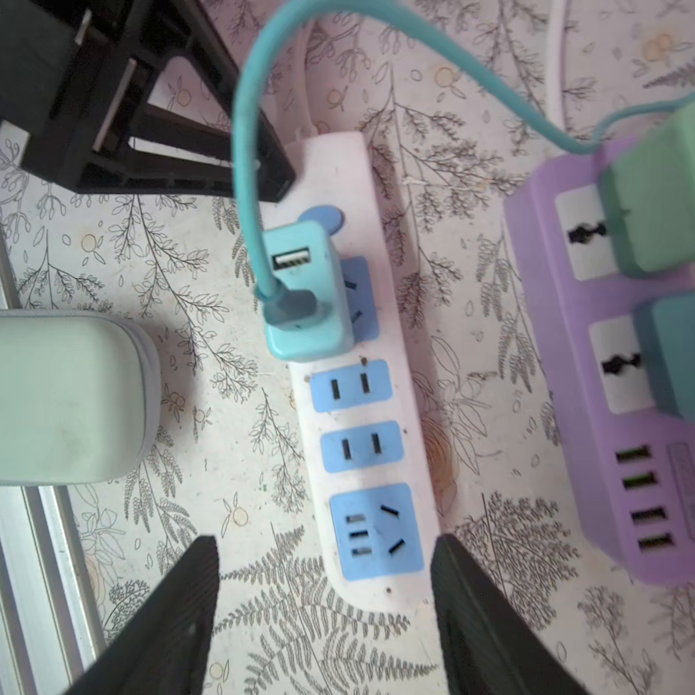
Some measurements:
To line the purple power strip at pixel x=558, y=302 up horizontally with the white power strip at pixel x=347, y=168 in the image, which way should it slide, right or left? left
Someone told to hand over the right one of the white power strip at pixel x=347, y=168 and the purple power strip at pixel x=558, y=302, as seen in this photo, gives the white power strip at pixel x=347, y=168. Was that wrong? yes
